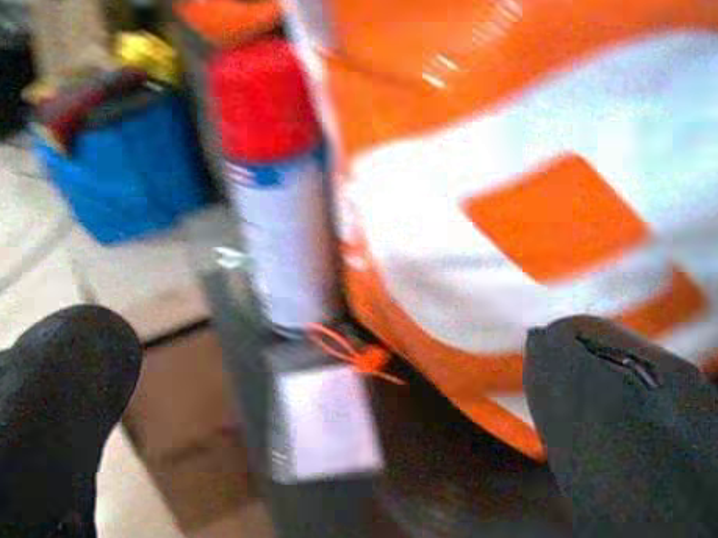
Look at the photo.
How wide should I open the fingers to get around the white tag located at (x=329, y=438)? Round it.
Answer: 6 cm wide.
What's the depth to the white tag located at (x=329, y=438)? Round it.
Answer: Roughly 38 cm.
Any idea how far the spray can located at (x=269, y=133) is from the white tag located at (x=329, y=438)? Round it.
Answer: They're about 18 cm apart.
